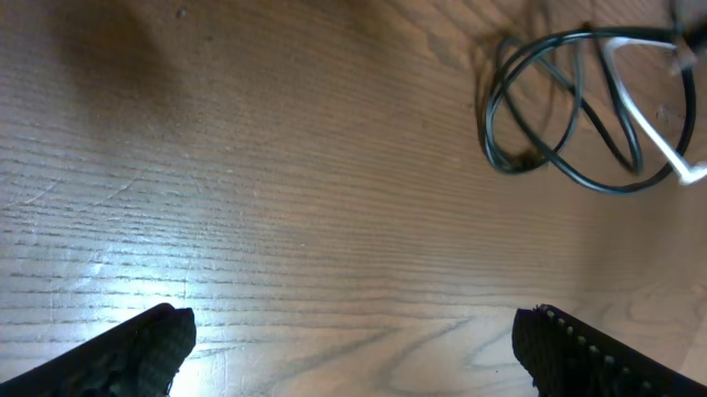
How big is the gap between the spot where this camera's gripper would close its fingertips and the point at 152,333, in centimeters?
4.8

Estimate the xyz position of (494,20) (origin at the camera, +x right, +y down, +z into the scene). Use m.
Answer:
(0.086, -0.112, 0.222)

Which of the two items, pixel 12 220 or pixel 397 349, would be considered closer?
pixel 12 220

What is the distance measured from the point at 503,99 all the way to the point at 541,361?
200 millimetres

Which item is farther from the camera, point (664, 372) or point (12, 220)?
point (12, 220)

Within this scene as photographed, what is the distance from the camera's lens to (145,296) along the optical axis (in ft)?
0.546

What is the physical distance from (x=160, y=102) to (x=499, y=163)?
21.9 cm

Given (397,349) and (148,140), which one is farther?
(397,349)

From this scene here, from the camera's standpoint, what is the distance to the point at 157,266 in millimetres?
165

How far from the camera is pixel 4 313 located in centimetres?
14.2

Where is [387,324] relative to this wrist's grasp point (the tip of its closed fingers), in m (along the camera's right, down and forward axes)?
(0.023, 0.055, 0.159)

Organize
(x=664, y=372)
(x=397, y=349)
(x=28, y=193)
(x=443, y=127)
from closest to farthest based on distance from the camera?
(x=664, y=372), (x=28, y=193), (x=443, y=127), (x=397, y=349)

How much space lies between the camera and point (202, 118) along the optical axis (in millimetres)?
156

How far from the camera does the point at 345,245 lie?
21.5 cm

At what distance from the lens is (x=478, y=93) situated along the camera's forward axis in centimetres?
23.3

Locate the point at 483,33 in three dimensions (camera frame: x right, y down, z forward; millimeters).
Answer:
(79, -102, 220)

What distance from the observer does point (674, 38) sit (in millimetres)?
334

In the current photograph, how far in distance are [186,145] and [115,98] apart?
0.031 m

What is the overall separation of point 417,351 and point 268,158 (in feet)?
0.640

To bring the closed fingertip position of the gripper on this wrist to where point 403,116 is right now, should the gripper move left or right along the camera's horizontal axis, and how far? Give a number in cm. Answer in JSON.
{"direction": "right", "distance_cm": 2.9}

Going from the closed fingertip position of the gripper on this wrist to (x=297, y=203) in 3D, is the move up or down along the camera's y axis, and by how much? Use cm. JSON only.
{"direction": "up", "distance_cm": 3.1}

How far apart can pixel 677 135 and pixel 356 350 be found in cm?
43.3

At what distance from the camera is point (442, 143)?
0.230 m

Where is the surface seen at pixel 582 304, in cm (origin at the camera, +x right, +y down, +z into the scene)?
(25.9, 12.1, 40.7)

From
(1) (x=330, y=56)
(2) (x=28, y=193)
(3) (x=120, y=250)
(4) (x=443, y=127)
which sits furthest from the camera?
(4) (x=443, y=127)

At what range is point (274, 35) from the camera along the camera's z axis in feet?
0.530

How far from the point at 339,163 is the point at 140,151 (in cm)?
9.4
